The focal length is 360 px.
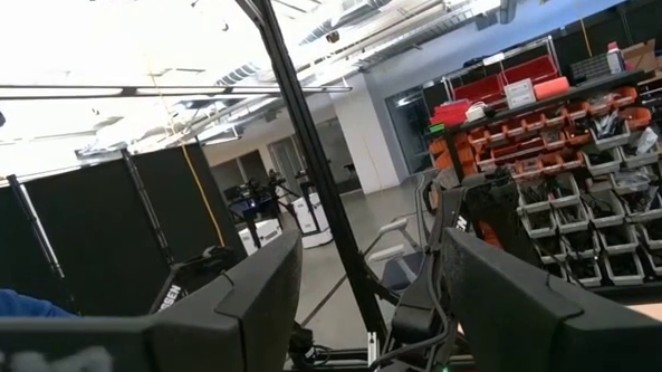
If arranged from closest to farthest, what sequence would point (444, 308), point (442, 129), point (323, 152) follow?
point (444, 308), point (323, 152), point (442, 129)

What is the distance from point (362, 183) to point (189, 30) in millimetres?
3333

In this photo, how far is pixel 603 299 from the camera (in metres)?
0.062

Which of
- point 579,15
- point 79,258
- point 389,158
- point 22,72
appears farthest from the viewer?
point 389,158

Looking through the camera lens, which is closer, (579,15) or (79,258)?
(79,258)

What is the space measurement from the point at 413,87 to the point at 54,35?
4329 millimetres

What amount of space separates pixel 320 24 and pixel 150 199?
2896mm

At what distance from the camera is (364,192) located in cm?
593.7

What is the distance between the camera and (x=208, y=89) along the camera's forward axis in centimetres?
419.1

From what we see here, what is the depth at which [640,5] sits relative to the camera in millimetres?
3925

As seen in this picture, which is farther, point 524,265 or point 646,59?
point 646,59

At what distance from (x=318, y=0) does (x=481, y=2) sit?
217.8 cm

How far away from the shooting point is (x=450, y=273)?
0.099 metres

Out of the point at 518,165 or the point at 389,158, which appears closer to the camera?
the point at 518,165

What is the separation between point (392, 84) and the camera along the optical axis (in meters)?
5.576

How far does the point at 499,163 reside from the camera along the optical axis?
7.390 ft

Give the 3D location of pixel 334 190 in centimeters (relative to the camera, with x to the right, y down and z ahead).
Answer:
(0.8, 0.9, 79.2)

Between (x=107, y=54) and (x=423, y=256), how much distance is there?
156.83 inches

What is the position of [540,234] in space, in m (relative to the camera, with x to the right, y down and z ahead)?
(1.271, 0.290, 2.147)

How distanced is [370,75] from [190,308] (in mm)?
5965

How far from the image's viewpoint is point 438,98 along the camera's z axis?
17.290 feet

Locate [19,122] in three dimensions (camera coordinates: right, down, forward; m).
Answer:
(-3.293, -0.675, 3.804)

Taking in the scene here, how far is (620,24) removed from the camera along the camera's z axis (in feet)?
13.202
